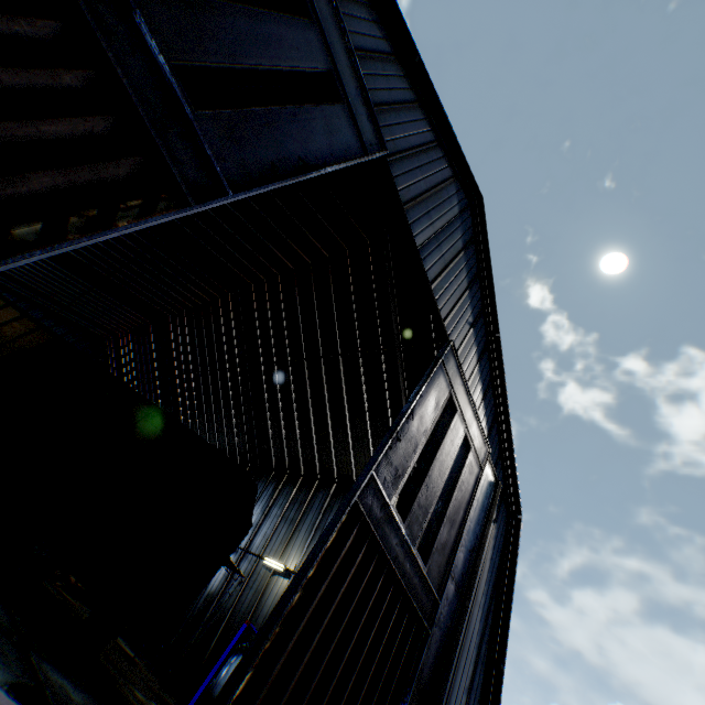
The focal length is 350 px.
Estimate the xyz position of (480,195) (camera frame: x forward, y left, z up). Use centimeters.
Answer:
(1424, -519, 634)

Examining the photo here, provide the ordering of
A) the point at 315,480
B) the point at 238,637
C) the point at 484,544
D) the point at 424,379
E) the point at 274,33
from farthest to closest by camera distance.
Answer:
the point at 315,480 → the point at 238,637 → the point at 484,544 → the point at 424,379 → the point at 274,33

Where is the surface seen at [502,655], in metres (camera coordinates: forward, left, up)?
(11.48, -4.90, -9.88)

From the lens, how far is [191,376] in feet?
101

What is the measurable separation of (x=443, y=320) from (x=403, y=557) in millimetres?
6768

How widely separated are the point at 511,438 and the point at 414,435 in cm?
741

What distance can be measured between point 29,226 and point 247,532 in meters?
9.88

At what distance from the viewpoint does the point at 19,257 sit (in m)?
3.43

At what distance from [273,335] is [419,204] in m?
15.0

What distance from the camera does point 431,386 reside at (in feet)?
32.1

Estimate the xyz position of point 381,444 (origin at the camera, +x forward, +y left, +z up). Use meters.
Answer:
(7.92, -0.66, -2.07)

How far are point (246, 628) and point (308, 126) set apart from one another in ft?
53.1

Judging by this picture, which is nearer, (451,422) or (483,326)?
(451,422)

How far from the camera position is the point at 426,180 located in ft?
37.0

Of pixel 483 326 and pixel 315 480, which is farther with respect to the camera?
pixel 315 480

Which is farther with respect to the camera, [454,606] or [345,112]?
[454,606]

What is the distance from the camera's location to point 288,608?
18.1 ft

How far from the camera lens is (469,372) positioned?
12461 millimetres

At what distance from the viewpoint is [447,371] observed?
10.6 meters

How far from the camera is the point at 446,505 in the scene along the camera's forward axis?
9.95 m

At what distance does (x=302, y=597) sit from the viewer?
5797 millimetres

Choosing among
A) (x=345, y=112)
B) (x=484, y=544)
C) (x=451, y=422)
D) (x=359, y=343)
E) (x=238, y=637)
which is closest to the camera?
(x=345, y=112)

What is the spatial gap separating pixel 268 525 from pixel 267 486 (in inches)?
119
